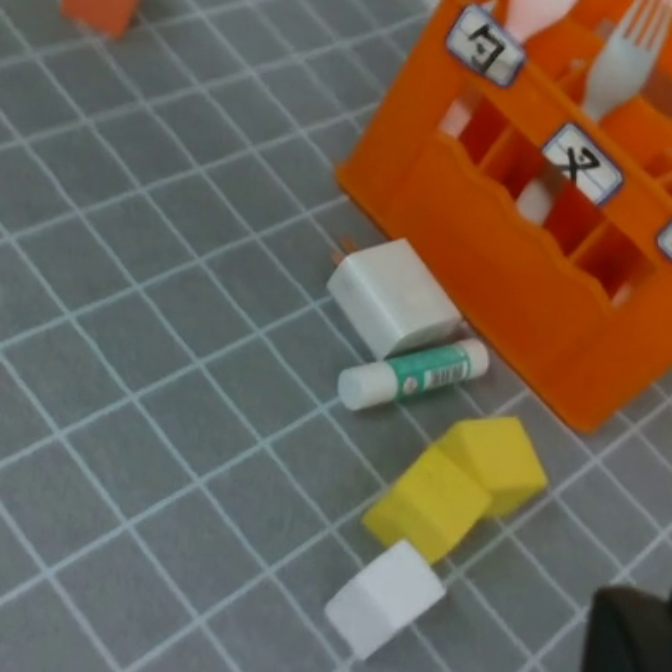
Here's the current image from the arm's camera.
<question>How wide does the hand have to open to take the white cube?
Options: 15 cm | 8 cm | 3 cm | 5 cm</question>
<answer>3 cm</answer>
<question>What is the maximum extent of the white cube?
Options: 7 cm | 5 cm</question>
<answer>5 cm</answer>
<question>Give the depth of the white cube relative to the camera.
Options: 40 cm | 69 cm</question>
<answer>40 cm</answer>
